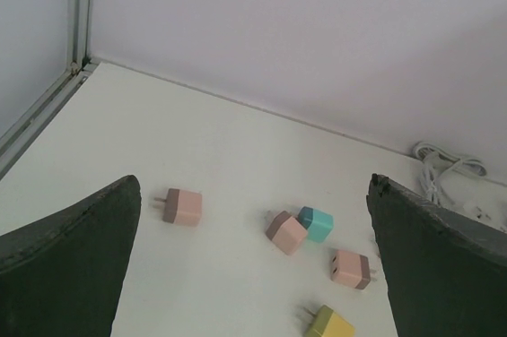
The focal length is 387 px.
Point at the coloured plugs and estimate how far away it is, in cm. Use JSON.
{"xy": [182, 206], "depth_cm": 49.1}
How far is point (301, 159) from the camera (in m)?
0.688
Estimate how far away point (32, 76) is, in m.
0.604
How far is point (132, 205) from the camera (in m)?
0.139
